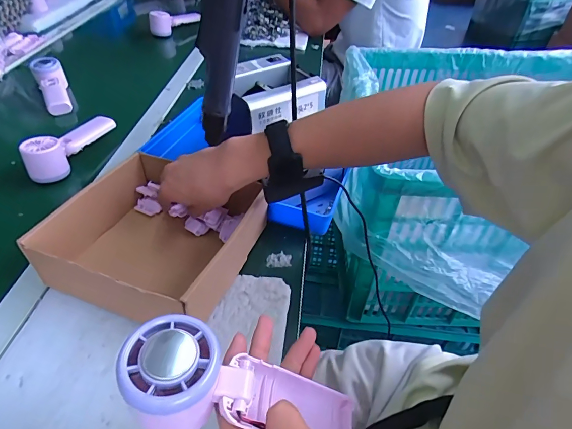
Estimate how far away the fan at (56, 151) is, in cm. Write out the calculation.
Edge pixels: (21, 158), (116, 127)
Physical size ≈ 16.5 cm
Size in pixels = √((116 - 21)² + (158 - 127)²) = 100 px
Focal length ≈ 360 px
Distance from the camera = focal length · physical size / size in pixels = 360 · 16.5 / 100 = 59.4 cm
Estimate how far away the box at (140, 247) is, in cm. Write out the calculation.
Edge pixels: (18, 238), (258, 238)
Physical size ≈ 28.8 cm
Size in pixels = 258 - 18 = 240 px
Distance from the camera = focal length · physical size / size in pixels = 360 · 28.8 / 240 = 43.2 cm
